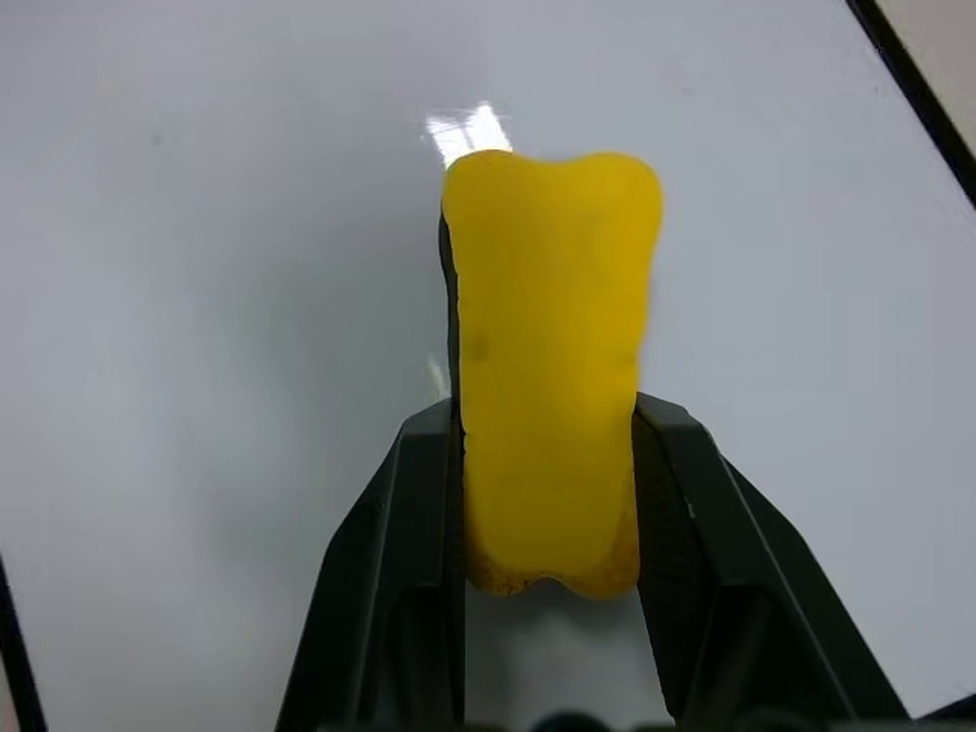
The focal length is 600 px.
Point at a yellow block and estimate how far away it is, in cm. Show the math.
Location: (554, 240)
Edges: (543, 575), (553, 164)
Size in pixels = √((553 − 543)² + (575 − 164)²) = 411 px
Physical size ≈ 6.1 cm
Distance = focal length × physical size / size in pixels = 600 × 6.1 / 411 = 8.9 cm
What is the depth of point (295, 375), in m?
0.117
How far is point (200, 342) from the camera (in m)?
0.119
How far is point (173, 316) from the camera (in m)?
0.120
